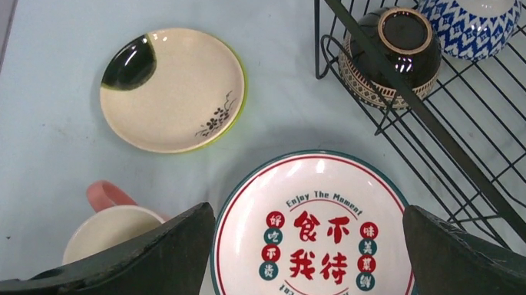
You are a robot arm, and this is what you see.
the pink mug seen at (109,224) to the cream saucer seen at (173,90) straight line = 176 millimetres
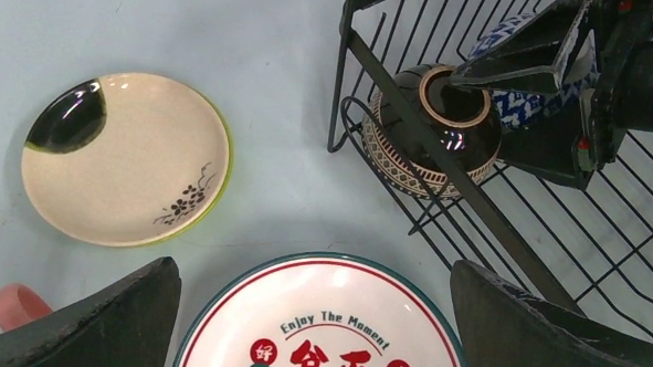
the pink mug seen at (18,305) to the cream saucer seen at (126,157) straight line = 156 millimetres
